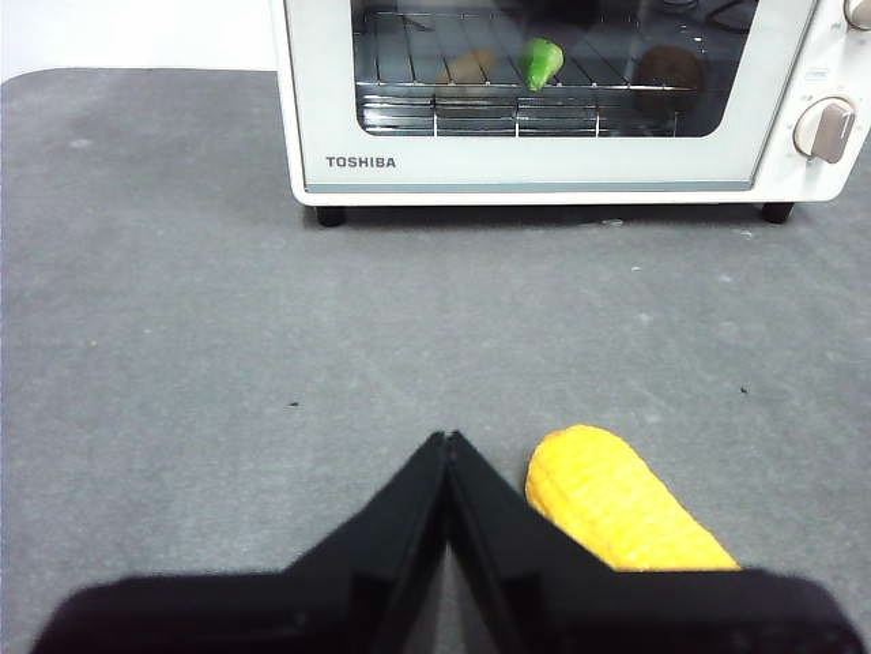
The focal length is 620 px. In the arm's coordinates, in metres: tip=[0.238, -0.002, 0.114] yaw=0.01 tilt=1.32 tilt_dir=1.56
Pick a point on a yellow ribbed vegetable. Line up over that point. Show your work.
Yellow ribbed vegetable: pixel (621, 500)
Going straight down, the gripper lands: below the picture
Offset right in the picture ≈ 0.058 m
Offset up in the picture ≈ 0.046 m
Picture right, in the arm's axes = (cos(yaw), sin(yaw)) = (cos(0.01), sin(0.01)) = (1.000, 0.010)
Picture up, in the arm's axes = (-sin(yaw), cos(yaw)) = (-0.010, 1.000)
Move = offset right * picture right + offset up * picture up = 0.058 * (1.000, 0.010) + 0.046 * (-0.010, 1.000) = (0.058, 0.047) m
New position = tip + move = (0.238, -0.002) + (0.058, 0.047) = (0.296, 0.045) m
Distance to move = sqrt(0.058^2 + 0.047^2) = 0.075 m
Lined up already (within 0.02 m)? 0.075 >= 0.02, so no
